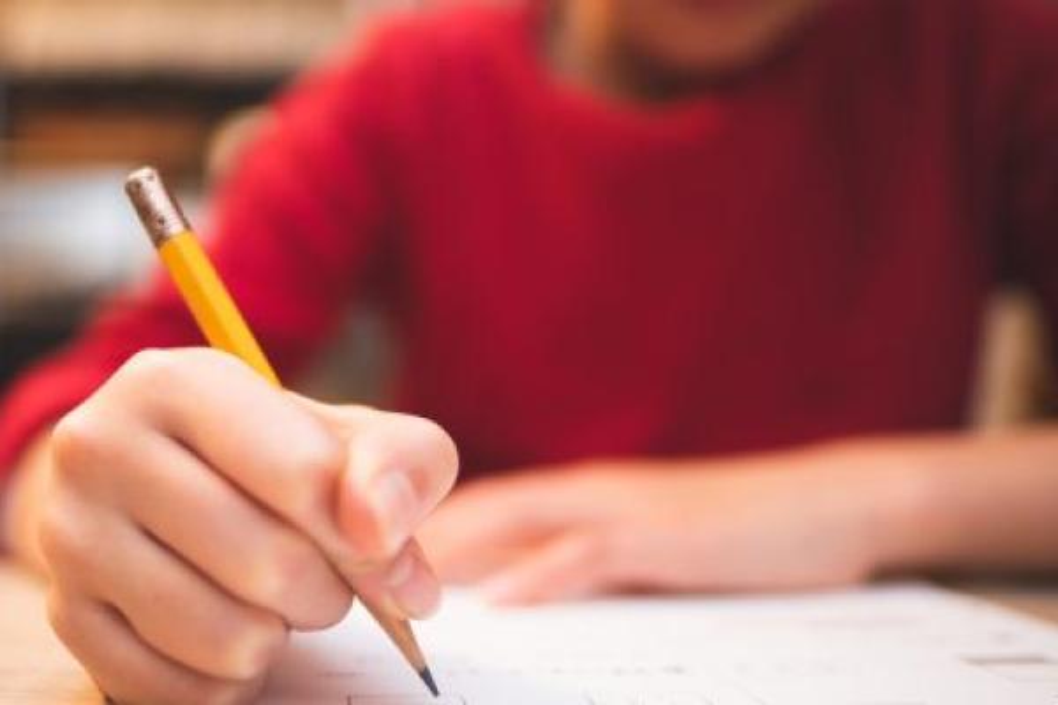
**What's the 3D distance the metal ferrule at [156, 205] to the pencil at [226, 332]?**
Around 3.4 centimetres

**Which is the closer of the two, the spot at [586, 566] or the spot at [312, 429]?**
The spot at [312, 429]

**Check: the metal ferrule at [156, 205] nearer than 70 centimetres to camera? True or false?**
True

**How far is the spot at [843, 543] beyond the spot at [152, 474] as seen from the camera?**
Around 22.8 centimetres

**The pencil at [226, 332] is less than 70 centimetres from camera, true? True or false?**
True

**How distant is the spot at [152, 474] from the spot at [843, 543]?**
Around 29.9 centimetres

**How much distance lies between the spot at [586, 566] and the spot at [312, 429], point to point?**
Around 22.2 centimetres

